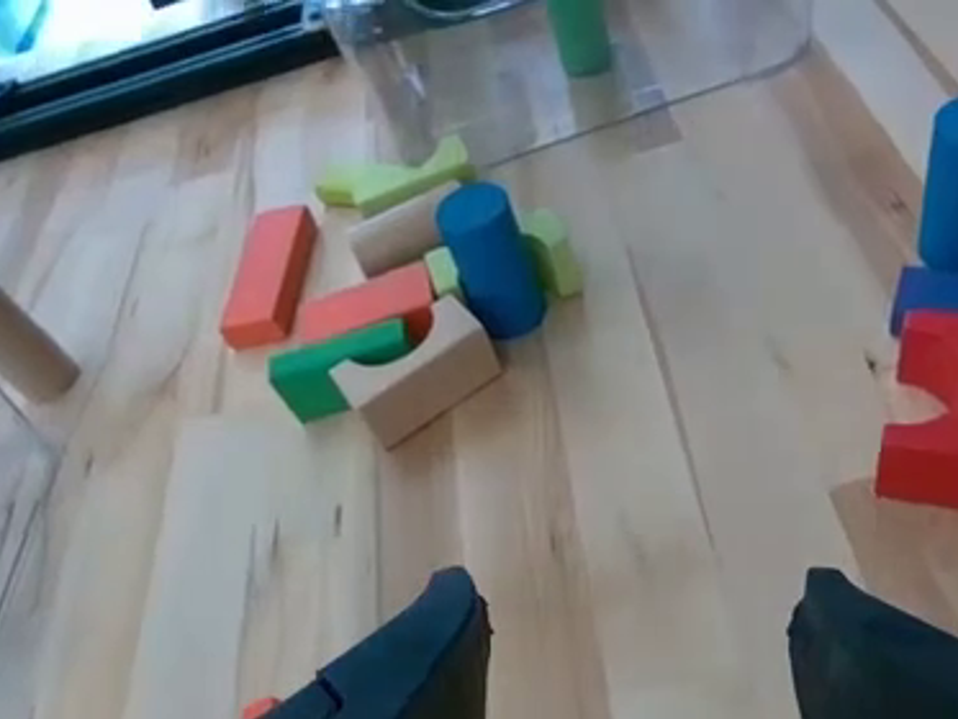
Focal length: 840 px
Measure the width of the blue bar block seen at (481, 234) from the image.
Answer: 2.9 cm
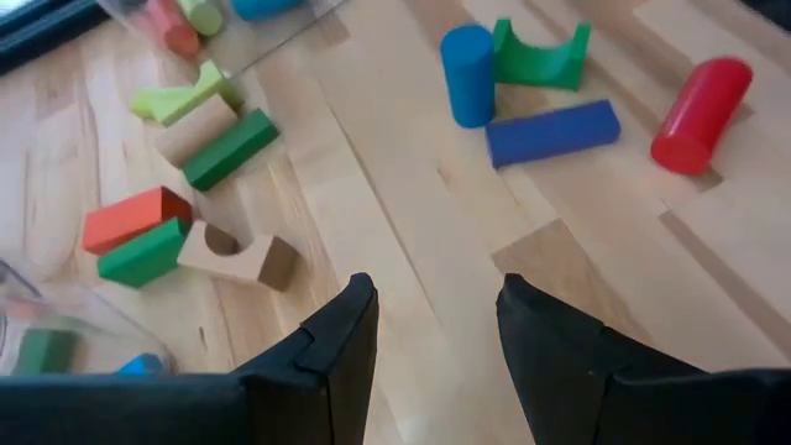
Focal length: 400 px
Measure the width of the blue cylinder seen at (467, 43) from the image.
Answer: 2.8 cm
